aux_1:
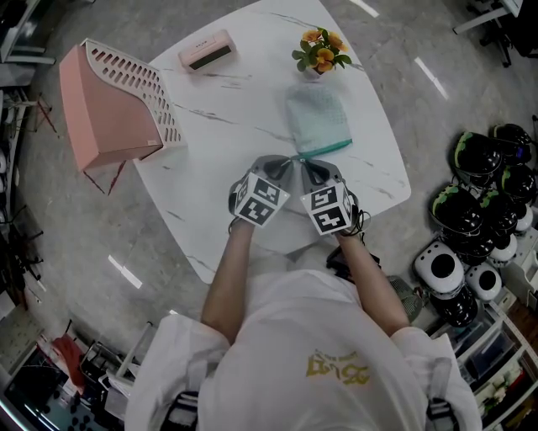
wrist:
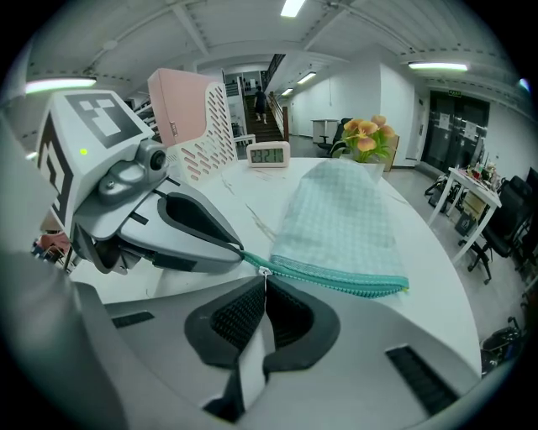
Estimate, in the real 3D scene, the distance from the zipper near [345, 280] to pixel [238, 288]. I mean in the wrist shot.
8.5 cm
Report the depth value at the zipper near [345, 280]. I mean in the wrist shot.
8.9 cm
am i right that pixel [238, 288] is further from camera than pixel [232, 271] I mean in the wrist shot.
no
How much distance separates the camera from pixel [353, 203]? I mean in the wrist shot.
14.3 cm
